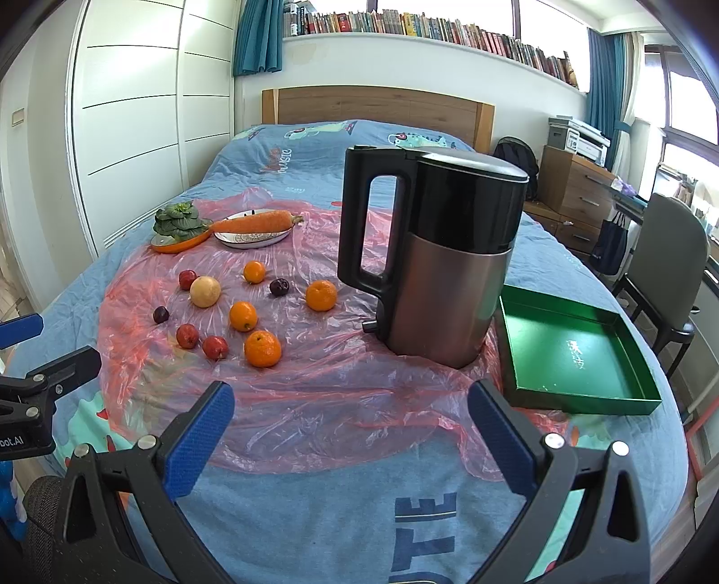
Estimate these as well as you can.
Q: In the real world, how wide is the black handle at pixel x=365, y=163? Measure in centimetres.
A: approx. 6.5 cm
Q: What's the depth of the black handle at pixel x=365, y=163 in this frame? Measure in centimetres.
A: approx. 21.6 cm
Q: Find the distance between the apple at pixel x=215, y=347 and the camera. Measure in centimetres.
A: approx. 30.7 cm
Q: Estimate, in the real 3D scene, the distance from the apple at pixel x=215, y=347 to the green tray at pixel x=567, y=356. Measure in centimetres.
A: approx. 49.3 cm
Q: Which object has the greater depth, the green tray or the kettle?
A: the green tray
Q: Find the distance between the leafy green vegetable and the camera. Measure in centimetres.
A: approx. 53.8 cm
